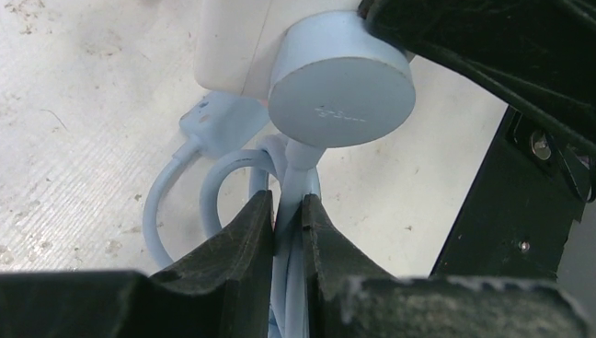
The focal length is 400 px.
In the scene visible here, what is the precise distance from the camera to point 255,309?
96 millimetres

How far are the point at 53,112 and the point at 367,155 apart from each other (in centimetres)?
22.5

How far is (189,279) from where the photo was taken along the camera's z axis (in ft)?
0.238

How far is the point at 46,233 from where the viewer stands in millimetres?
234

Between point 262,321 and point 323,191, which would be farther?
point 323,191

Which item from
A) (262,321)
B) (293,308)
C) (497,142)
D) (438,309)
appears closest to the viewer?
(438,309)

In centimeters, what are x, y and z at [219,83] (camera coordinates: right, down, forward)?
(-2.1, -2.3, 10.7)

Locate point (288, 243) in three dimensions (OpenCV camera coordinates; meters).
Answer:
(-0.003, 0.025, 0.134)

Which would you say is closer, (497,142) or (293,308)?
(293,308)

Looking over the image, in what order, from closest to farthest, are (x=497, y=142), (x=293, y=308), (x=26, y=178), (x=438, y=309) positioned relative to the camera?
(x=438, y=309) → (x=293, y=308) → (x=26, y=178) → (x=497, y=142)

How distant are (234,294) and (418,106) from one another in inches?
12.56

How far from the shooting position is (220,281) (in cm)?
7.1

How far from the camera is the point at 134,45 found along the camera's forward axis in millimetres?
268

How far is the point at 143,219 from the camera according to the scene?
0.824 ft

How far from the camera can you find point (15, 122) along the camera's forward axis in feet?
0.772

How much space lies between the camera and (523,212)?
384mm

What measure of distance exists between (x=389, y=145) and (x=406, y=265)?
0.100 meters

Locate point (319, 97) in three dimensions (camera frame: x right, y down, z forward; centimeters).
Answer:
(0.5, -1.7, 9.3)

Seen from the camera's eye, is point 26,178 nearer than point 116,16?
Yes

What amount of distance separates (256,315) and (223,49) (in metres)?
0.066

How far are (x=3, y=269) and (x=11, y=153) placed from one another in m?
0.066

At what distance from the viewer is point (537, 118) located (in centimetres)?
9.8

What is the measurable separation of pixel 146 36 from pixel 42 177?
11.3cm
